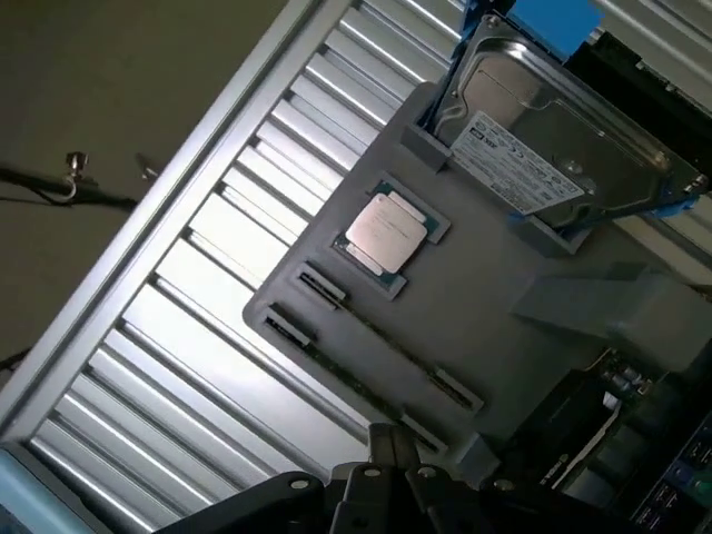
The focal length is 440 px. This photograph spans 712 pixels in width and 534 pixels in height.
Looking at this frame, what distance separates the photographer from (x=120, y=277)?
1.017 feet

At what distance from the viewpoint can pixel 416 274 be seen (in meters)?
0.296

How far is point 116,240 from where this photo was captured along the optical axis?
0.304 meters

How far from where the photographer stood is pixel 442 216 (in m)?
0.286

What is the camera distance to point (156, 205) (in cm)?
30.5

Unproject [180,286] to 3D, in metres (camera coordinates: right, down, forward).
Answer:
(-0.122, 0.010, 0.306)

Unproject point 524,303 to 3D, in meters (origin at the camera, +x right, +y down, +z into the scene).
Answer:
(0.111, 0.020, 0.285)

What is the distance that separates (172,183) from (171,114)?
0.989 meters

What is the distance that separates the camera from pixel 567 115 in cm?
15.9

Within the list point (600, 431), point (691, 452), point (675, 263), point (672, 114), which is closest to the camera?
point (672, 114)

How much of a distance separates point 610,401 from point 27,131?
1.464 metres

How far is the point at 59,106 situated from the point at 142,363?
119.5 cm

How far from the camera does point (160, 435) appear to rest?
30.6 centimetres

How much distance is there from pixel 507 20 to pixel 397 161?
0.151m

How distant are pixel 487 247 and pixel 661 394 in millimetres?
161

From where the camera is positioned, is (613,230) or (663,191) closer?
(663,191)

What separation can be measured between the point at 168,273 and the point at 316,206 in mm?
114

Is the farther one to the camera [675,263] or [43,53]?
[43,53]

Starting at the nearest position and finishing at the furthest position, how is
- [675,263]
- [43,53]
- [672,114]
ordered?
[672,114]
[675,263]
[43,53]

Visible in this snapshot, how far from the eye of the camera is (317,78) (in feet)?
1.005

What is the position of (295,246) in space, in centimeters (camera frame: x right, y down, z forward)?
(-4.1, -1.8, 29.9)

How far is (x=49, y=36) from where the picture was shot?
3.841 feet

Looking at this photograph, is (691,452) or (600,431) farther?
(691,452)
